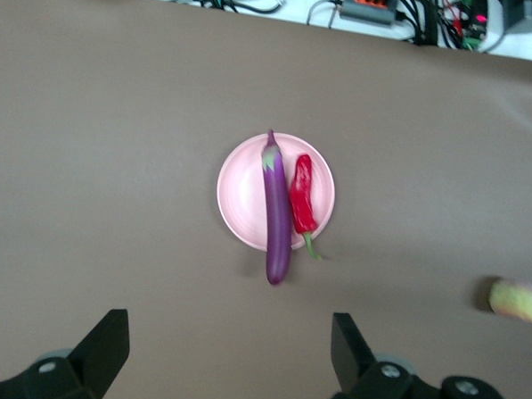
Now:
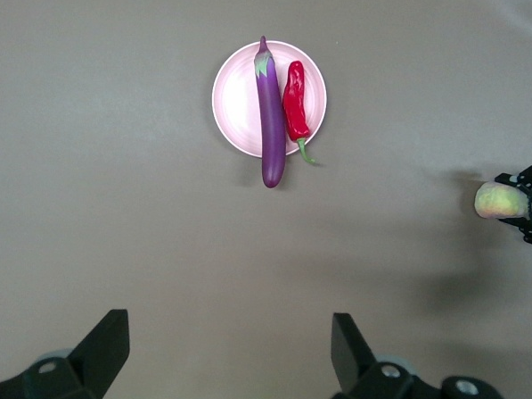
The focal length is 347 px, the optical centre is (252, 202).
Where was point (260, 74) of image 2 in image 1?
[267, 168]
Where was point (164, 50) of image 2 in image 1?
[171, 137]
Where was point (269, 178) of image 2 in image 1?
[273, 274]
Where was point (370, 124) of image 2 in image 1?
[378, 217]
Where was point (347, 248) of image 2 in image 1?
hidden
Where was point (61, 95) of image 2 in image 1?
[65, 178]
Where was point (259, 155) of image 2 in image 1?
[264, 248]
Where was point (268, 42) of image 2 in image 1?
[276, 135]
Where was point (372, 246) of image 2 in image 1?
[381, 344]
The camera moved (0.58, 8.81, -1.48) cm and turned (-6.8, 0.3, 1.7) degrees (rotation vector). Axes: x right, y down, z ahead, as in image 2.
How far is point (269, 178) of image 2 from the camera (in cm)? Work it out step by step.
Same point in image 1: (273, 274)
Lens distortion: small
Corrected for the turn = (273, 274) rotated by (6.8, -0.3, -1.7) degrees = (272, 231)
Disparity in y = 231 - 178 = 53 px
Pixels from centre = 231 - 202 = 29 px
Depth = (focal length * move down - pixels from centre * move ahead) / disparity = (347 * 8.81 - 29 * (-1.48)) / 53 = (3057.07 - (-42.92)) / 53 = 3099.99 / 53 = 58.5 cm
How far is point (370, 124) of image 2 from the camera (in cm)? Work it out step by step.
Same point in image 1: (378, 217)
Lens distortion: small
Corrected for the turn = (378, 217) rotated by (6.8, -0.3, -1.7) degrees = (376, 172)
Disparity in y = 172 - 124 = 48 px
Pixels from centre = 172 - 202 = -30 px
Depth = (focal length * move down - pixels from centre * move ahead) / disparity = (347 * 8.81 - (-30) * (-1.48)) / 48 = (3057.07 - 44.4) / 48 = 3012.67 / 48 = 62.8 cm
